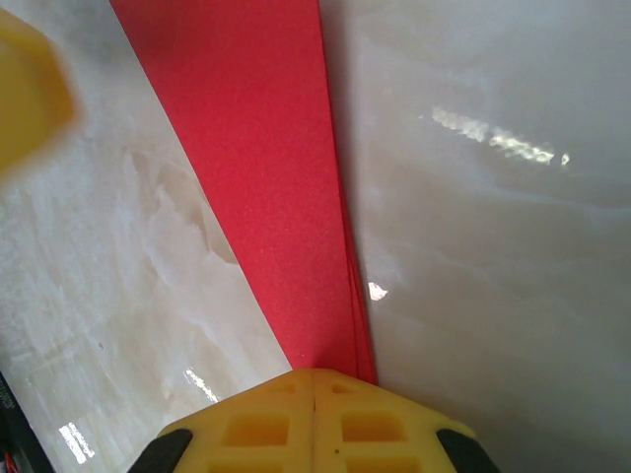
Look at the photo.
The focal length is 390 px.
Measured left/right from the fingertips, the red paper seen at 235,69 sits 0.019 metres left.
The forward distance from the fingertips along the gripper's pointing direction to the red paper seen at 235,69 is 0.027 metres.
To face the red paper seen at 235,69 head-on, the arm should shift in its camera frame up.
